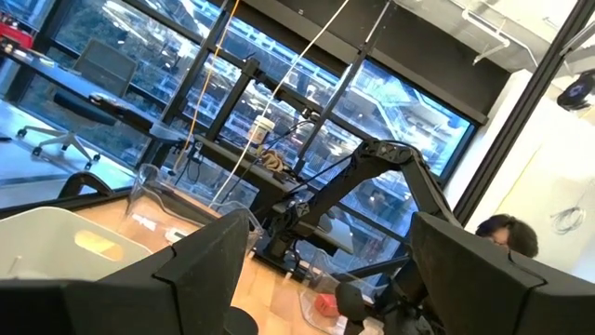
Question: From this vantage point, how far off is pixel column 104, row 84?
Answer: 3.05 metres.

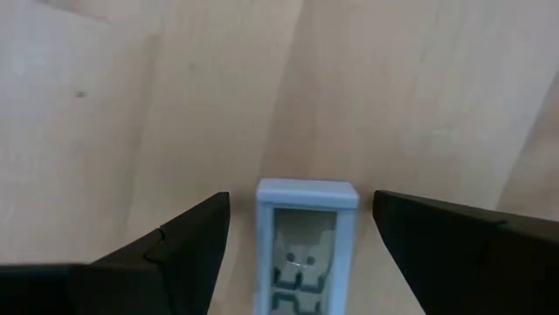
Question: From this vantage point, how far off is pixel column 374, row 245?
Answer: 0.12 metres.

